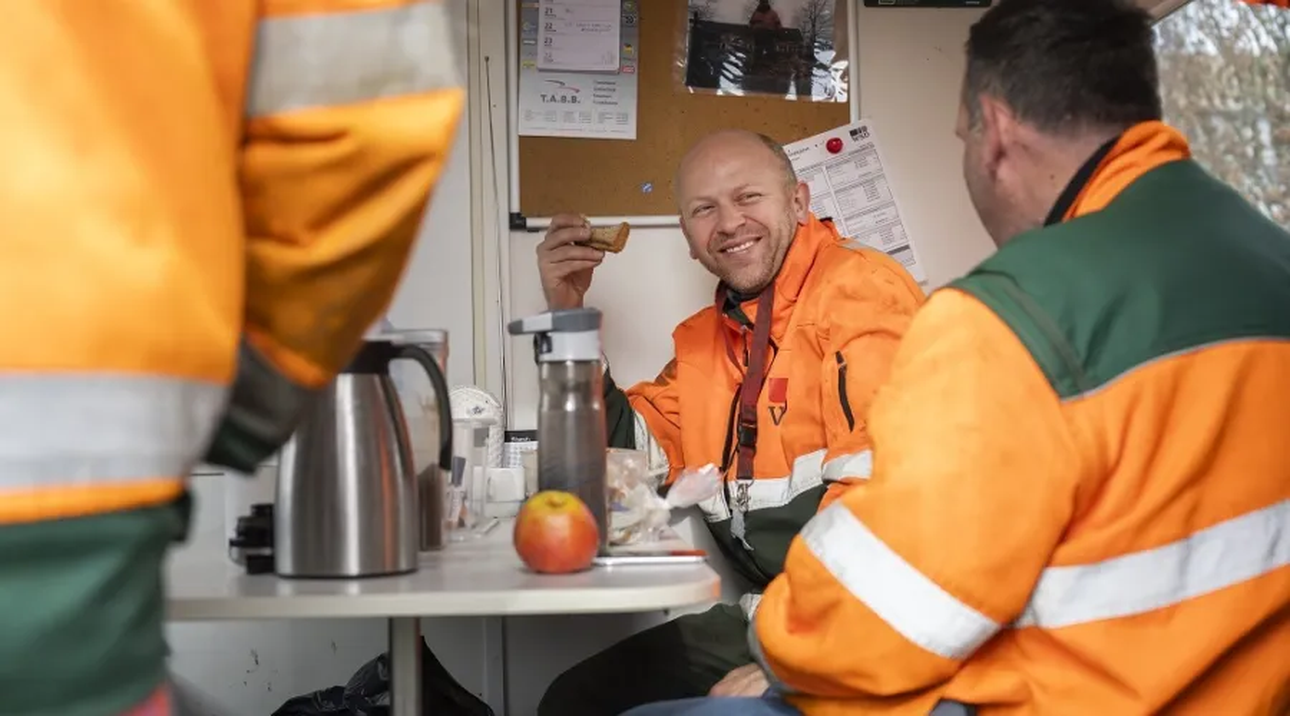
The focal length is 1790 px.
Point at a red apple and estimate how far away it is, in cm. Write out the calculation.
Location: (556, 533)
Edges: (521, 509), (592, 559)
Size in the image = √((592 - 521)² + (559 - 509)²) = 87 px
Real size ≈ 8.1 cm
Depth = focal length × real size / size in the image = 1790 × 8.1 / 87 = 166.7 cm
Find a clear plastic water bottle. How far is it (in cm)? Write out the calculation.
Location: (569, 405)
Edges: (558, 311), (601, 549)
Size in the image = √((601 - 558)² + (549 - 311)²) = 242 px
Real size ≈ 24.1 cm
Depth = focal length × real size / size in the image = 1790 × 24.1 / 242 = 178.3 cm
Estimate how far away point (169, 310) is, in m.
1.035
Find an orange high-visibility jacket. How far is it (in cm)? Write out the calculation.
Location: (793, 397)
Edges: (710, 526), (865, 248)
Size in the image = √((865 - 710)² + (526 - 248)²) = 318 px
Real size ≈ 44.9 cm
Depth = focal length × real size / size in the image = 1790 × 44.9 / 318 = 252.7 cm
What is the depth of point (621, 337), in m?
2.919
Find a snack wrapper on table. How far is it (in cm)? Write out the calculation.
Location: (645, 499)
Edges: (609, 504), (720, 480)
Size in the image = √((720 - 609)² + (504 - 480)²) = 114 px
Real size ≈ 12.0 cm
Depth = focal length × real size / size in the image = 1790 × 12.0 / 114 = 188.4 cm
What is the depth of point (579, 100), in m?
2.893
